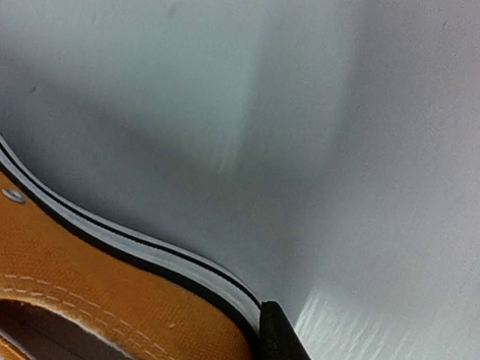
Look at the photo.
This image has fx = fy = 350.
Before grasping the shoe at x=51, y=291, does the gripper need to go left?
Answer: yes
State the up/down offset of the shoe at x=51, y=291 from the gripper's pointing line in the gripper's frame.
Answer: 2.7 cm up
What's the distance to the shoe at x=51, y=291 from the camera position?
Answer: 6.7 cm
